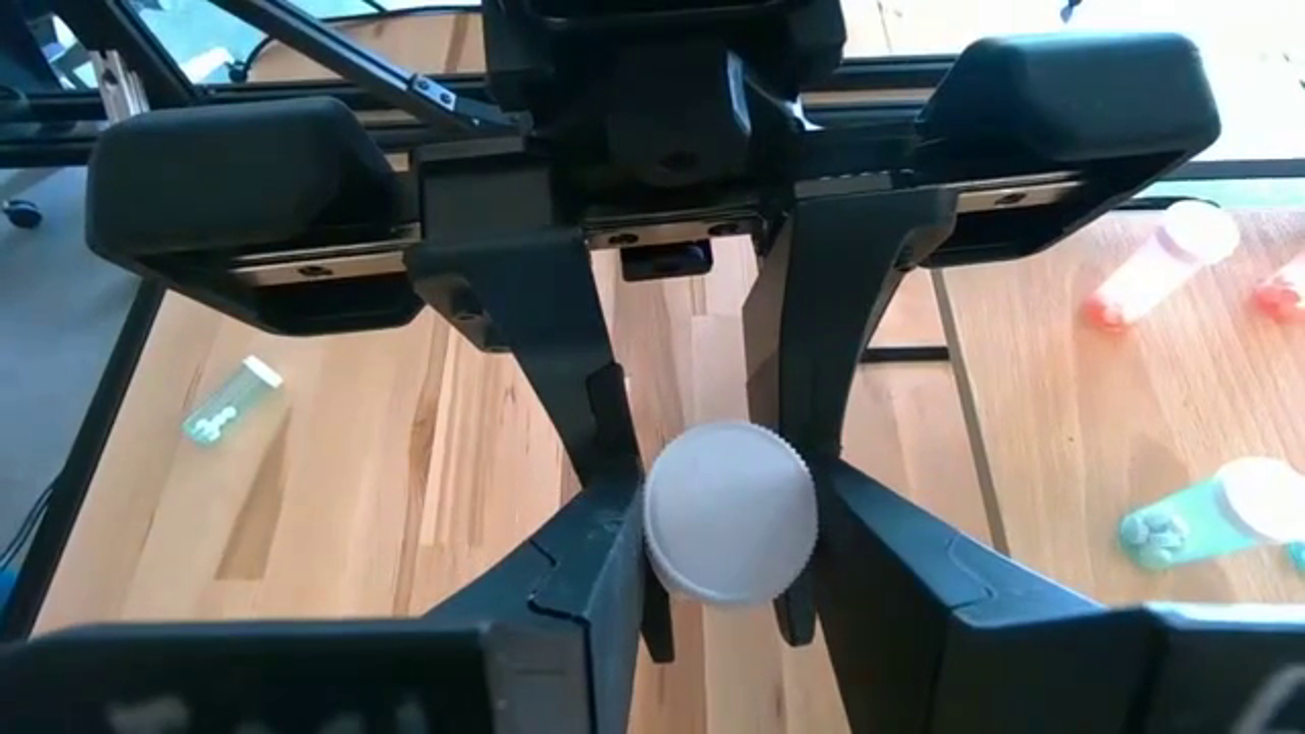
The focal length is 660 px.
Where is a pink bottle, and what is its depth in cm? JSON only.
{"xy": [1193, 237], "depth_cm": 24.9}
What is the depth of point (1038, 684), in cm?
4.9
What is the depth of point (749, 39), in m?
0.114
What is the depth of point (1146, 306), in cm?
28.5
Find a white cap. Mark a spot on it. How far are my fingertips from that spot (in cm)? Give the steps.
Where the fingertips would meet: pixel (729, 479), depth ≈ 10.9 cm
White cap: pixel (726, 488), depth ≈ 9.5 cm
Ahead = object depth − fingertip depth = 9.5 − 10.9 = -1.4 cm
Right of the fingertips ≈ -0.2 cm
Down from the fingertips ≈ -0.1 cm
Total distance = √(ahead² + right² + down²) = √((-1.4)² + (-0.2)² + (-0.1)²) = 1.4 cm
